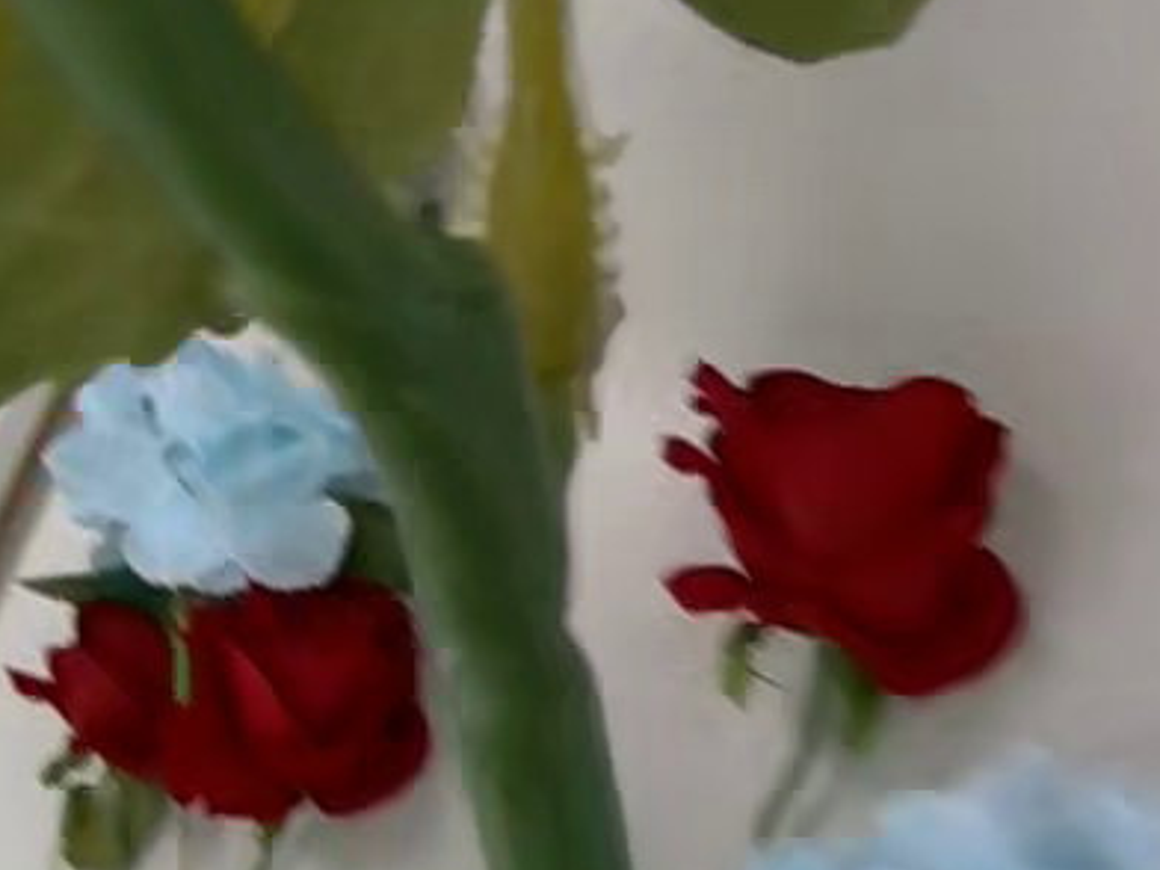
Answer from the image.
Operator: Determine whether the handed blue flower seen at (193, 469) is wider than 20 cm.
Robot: no
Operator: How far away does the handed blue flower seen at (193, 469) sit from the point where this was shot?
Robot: 396 mm
